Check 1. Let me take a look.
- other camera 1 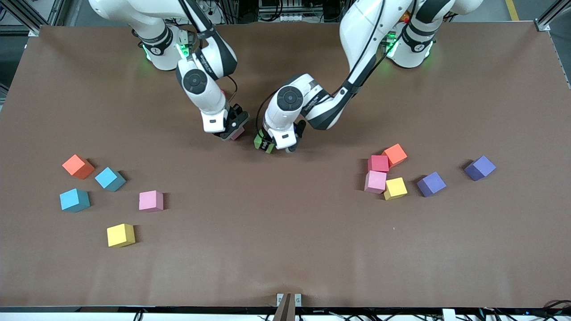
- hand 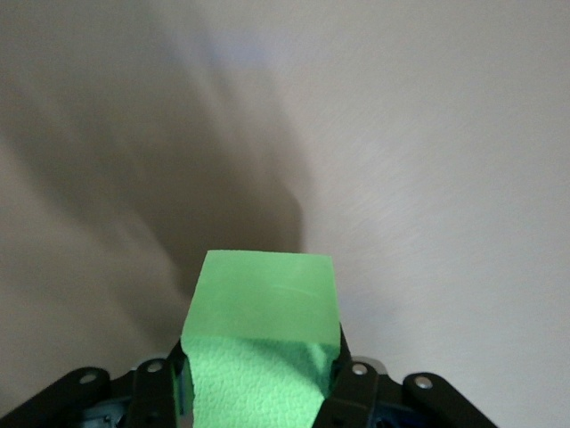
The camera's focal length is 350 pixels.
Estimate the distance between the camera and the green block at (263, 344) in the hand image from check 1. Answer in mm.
116 millimetres
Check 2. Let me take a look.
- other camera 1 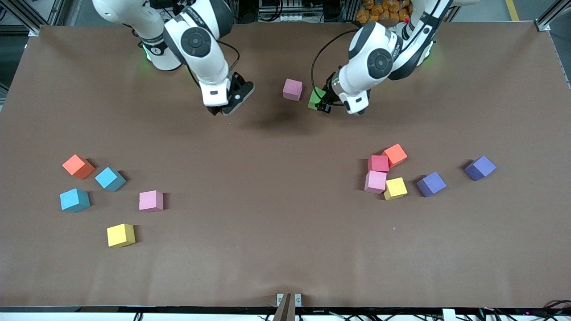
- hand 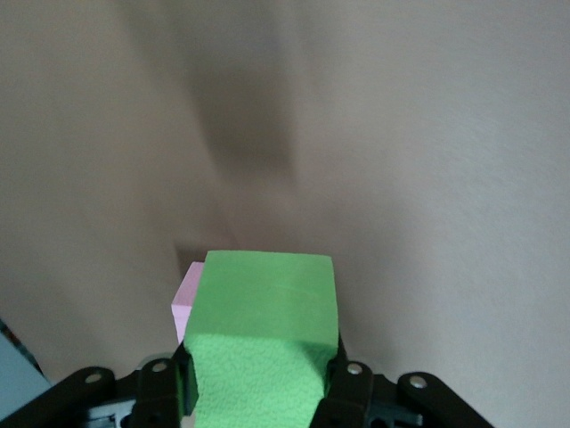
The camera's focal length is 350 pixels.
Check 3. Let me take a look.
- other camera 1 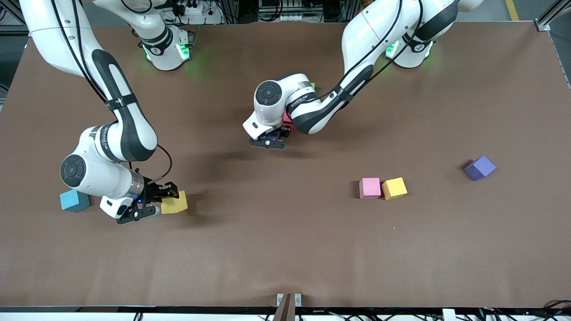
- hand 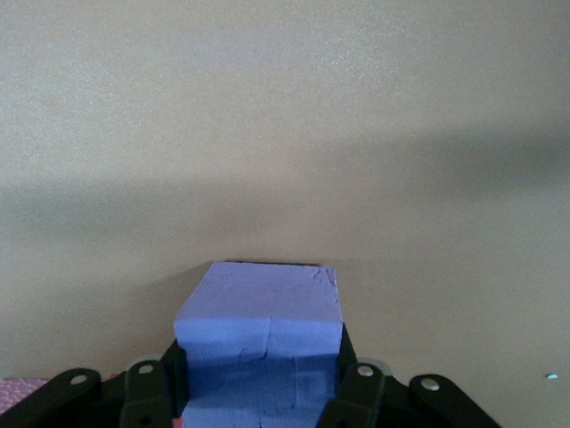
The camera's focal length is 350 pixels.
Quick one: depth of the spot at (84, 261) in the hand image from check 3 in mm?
181 millimetres
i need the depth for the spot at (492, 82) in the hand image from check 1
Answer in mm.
166 millimetres
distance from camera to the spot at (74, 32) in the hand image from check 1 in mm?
152 millimetres
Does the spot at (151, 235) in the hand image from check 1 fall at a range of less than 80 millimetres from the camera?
nope
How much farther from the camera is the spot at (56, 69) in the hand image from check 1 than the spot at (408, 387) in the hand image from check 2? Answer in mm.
54 millimetres
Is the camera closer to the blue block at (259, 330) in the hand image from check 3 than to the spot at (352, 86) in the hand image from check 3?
yep
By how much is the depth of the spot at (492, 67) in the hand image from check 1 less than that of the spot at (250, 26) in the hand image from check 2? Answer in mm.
67 millimetres
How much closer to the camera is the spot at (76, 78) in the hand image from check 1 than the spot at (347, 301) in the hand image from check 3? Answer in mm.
35 millimetres
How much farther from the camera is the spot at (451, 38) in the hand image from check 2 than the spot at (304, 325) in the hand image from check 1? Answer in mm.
89 millimetres
